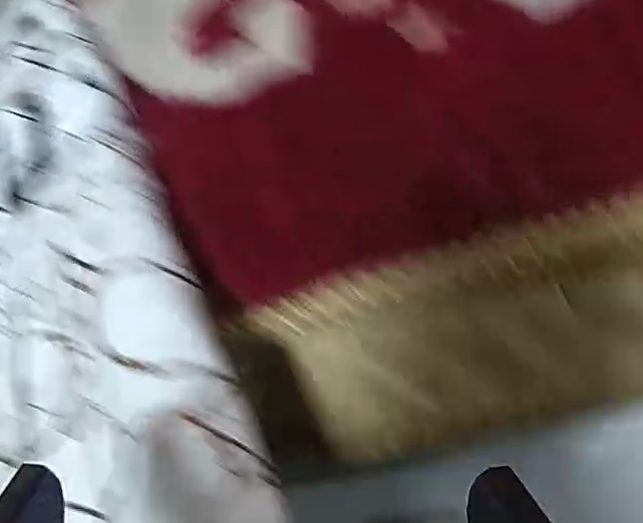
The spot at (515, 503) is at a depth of 0.092 m.
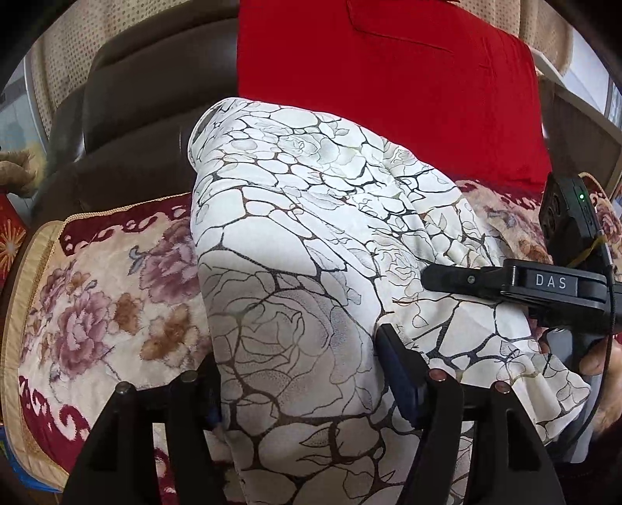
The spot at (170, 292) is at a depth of 0.235 m.
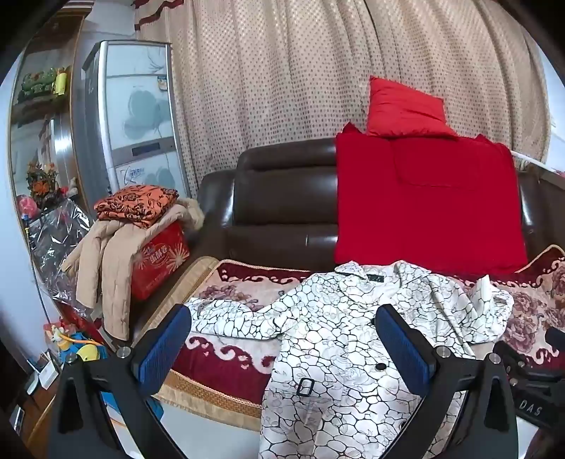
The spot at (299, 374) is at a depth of 0.371 m.
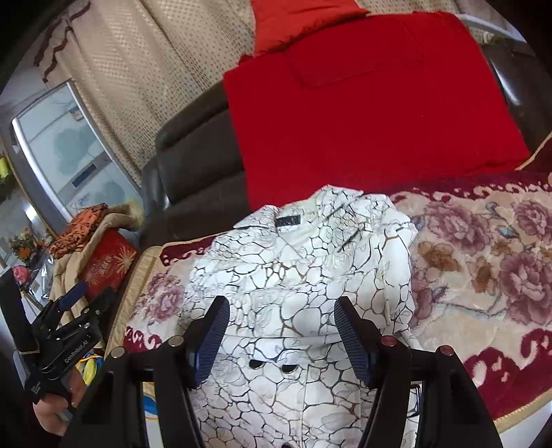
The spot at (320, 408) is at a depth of 0.194 m.
